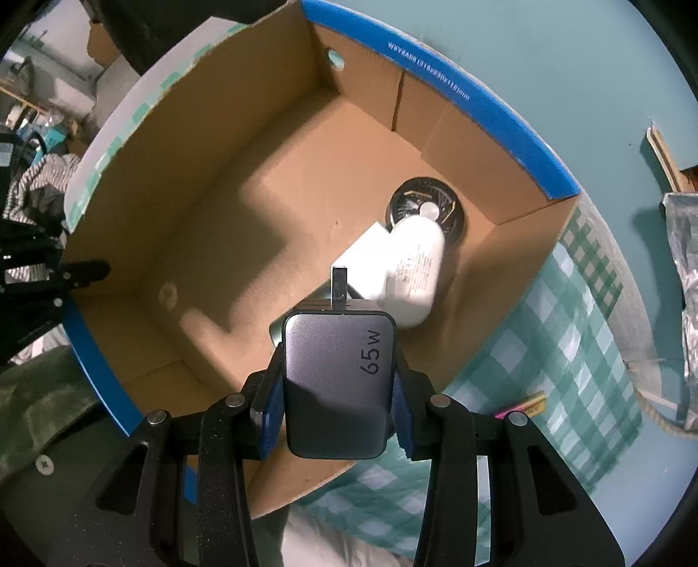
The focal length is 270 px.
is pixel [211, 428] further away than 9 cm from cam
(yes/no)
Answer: No.
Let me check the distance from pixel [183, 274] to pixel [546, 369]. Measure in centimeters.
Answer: 37.3 cm.
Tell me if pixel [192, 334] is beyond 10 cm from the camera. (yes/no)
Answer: Yes.
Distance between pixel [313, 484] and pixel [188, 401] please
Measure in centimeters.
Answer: 14.4 cm.
